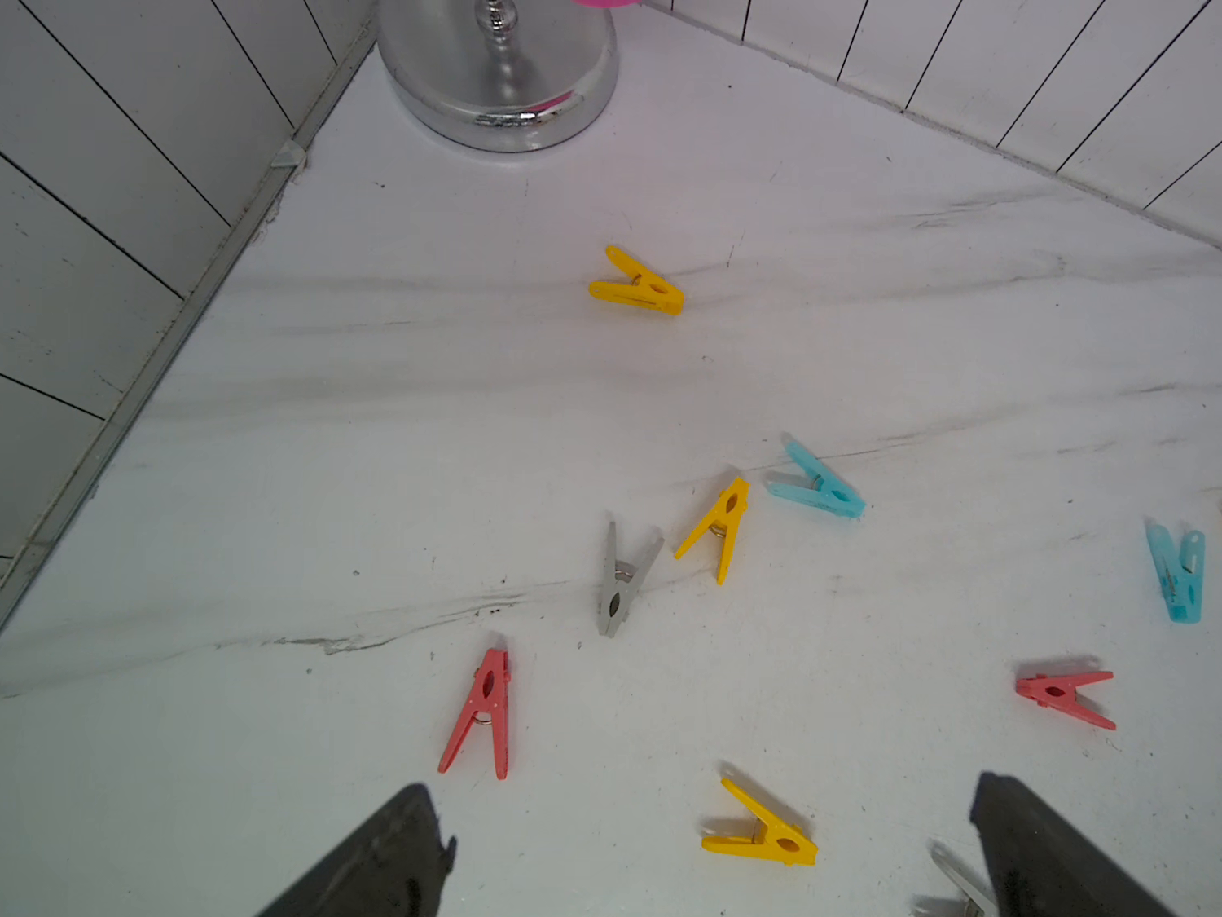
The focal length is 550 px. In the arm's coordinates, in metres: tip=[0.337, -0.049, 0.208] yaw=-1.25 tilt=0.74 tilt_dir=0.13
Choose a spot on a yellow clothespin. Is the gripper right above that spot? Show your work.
Yellow clothespin: at (762, 834)
Where the gripper would land: (625, 697)
Offset right in the image ≈ 0.067 m
Offset up in the image ≈ -0.060 m
Image right, in the arm's axes = (cos(yaw), sin(yaw)) = (cos(-1.25), sin(-1.25)) = (0.315, -0.949)
Image up, in the arm's axes = (-sin(yaw), cos(yaw)) = (0.949, 0.315)
Move = offset right × image right + offset up × image up = 0.067 × (0.315, -0.949) + (-0.060) × (0.949, 0.315) = (-0.036, -0.082) m
Target = tip + move = (0.337, -0.049) + (-0.036, -0.082) = (0.301, -0.131) m
Length of the move = √((-0.036)² + (-0.082)²) = 0.090 m
Lined up (within 0.02 m)? 0.090 ≥ 0.02, so no
